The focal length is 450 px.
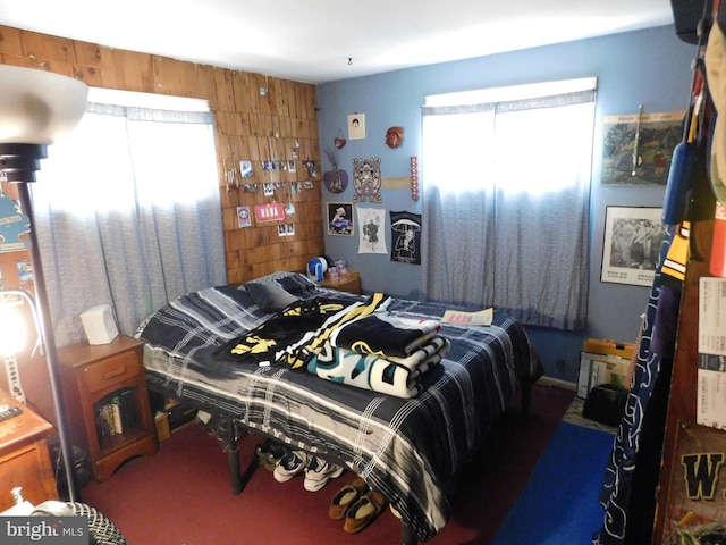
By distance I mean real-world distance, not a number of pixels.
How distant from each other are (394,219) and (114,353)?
89.8 inches

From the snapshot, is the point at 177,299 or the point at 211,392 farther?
the point at 177,299

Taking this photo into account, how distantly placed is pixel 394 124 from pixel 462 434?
251cm

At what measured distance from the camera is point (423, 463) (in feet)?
5.80

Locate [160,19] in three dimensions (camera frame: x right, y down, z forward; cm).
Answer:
(-100, -124, 224)

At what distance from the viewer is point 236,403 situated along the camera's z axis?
7.45ft

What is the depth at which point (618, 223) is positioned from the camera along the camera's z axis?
2926 millimetres

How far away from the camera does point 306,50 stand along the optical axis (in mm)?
2891

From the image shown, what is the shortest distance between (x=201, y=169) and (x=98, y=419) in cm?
168

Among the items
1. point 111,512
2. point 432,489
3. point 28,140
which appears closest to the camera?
point 28,140

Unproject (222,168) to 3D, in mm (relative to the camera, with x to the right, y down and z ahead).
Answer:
(-1018, -754, 3305)

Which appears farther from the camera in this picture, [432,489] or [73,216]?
[73,216]

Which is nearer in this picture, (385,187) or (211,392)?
(211,392)

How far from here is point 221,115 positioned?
327cm

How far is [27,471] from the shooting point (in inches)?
67.1

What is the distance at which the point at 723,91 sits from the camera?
2.22 feet

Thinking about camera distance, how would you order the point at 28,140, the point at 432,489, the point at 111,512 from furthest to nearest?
the point at 111,512 → the point at 432,489 → the point at 28,140

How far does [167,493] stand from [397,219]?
2.51 meters

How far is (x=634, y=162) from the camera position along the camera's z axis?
9.16 ft

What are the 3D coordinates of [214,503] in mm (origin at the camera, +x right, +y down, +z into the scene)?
(-749, 1169, 2303)

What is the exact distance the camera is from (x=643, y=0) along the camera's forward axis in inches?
86.8

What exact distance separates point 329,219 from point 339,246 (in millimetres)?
268

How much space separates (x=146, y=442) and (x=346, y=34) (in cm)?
263
